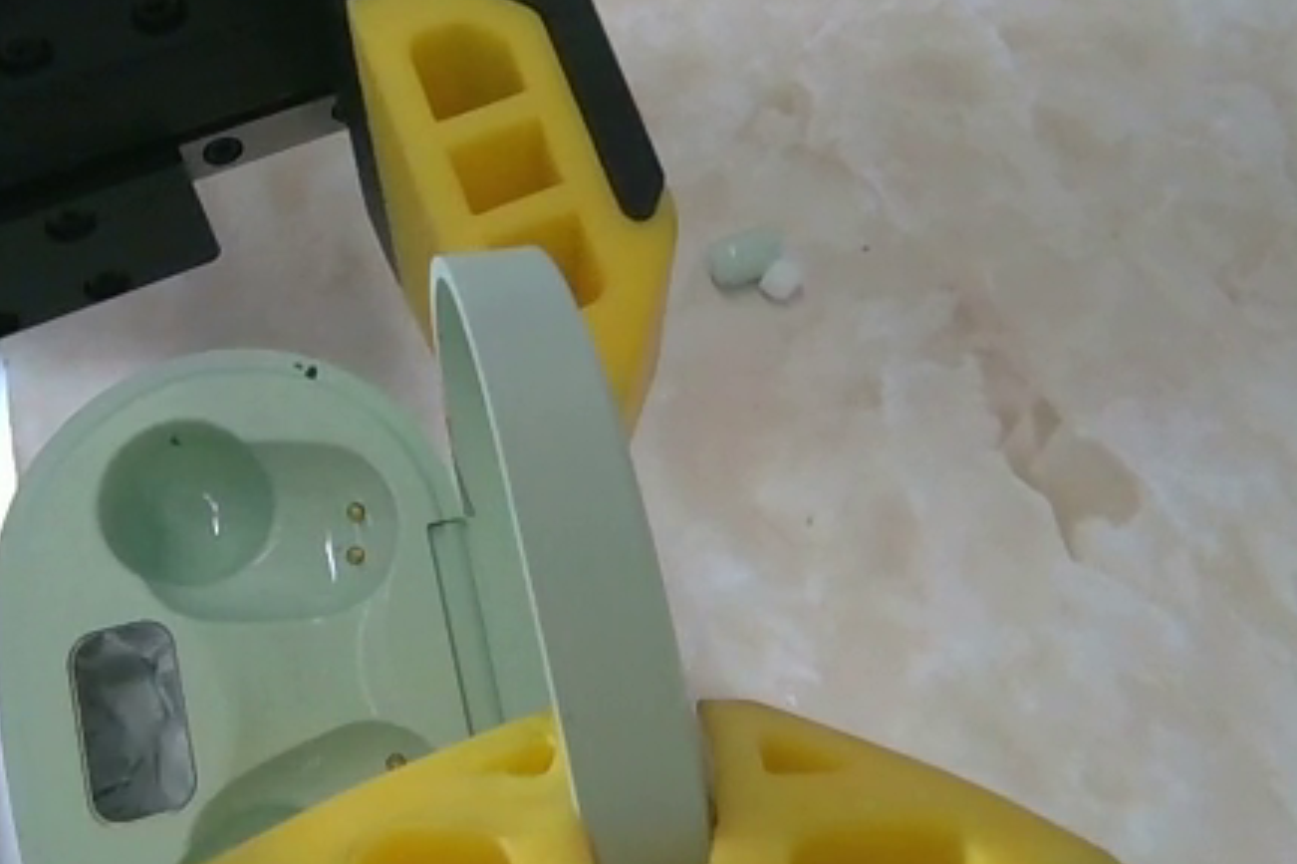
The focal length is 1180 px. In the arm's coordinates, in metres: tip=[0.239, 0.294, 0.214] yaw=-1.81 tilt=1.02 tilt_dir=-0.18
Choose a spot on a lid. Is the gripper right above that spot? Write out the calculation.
Lid: at (560, 551)
Spot straight below the gripper: (627, 767)
Gap right in the picture ≈ -0.001 m
Gap up in the picture ≈ 0.006 m
Picture right, in the arm's axes = (cos(yaw), sin(yaw)) = (cos(-1.81), sin(-1.81)) = (-0.237, -0.972)
Picture up, in the arm's axes = (-sin(yaw), cos(yaw)) = (0.972, -0.237)
Move = gap right × picture right + gap up × picture up = -0.001 × (-0.237, -0.972) + 0.006 × (0.972, -0.237) = (0.006, 0.000) m
New position = tip + move = (0.239, 0.294) + (0.006, 0.000) = (0.245, 0.294) m
Length of the move = √(0.006² + 0.000²) = 0.006 m
Lined up (within 0.02 m)? 0.006 < 0.02, so yes
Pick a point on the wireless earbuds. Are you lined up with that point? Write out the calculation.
Wireless earbuds: at (748, 270)
Spot straight below the gripper: (627, 767)
Gap right in the picture ≈ 0.020 m
Gap up in the picture ≈ 0.182 m
Picture right, in the arm's axes = (cos(yaw), sin(yaw)) = (cos(-1.81), sin(-1.81)) = (-0.237, -0.972)
Picture up, in the arm's axes = (-sin(yaw), cos(yaw)) = (0.972, -0.237)
Move = gap right × picture right + gap up × picture up = 0.020 × (-0.237, -0.972) + 0.182 × (0.972, -0.237) = (0.172, -0.063) m
New position = tip + move = (0.239, 0.294) + (0.172, -0.063) = (0.411, 0.231) m
Length of the move = √(0.172² + (-0.063)²) = 0.183 m
Lined up (within 0.02 m)? 0.183 ≥ 0.02, so no
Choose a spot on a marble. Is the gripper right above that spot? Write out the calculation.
Marble: at (1155, 192)
Spot straight below the gripper: (627, 767)
Gap right in the picture ≈ 0.145 m
Gap up in the picture ≈ 0.204 m
Picture right, in the arm's axes = (cos(yaw), sin(yaw)) = (cos(-1.81), sin(-1.81)) = (-0.237, -0.972)
Picture up, in the arm's axes = (-sin(yaw), cos(yaw)) = (0.972, -0.237)
Move = gap right × picture right + gap up × picture up = 0.145 × (-0.237, -0.972) + 0.204 × (0.972, -0.237) = (0.164, -0.189) m
New position = tip + move = (0.239, 0.294) + (0.164, -0.189) = (0.403, 0.105) m
Length of the move = √(0.164² + (-0.189)²) = 0.250 m
Lined up (within 0.02 m)? 0.250 ≥ 0.02, so no
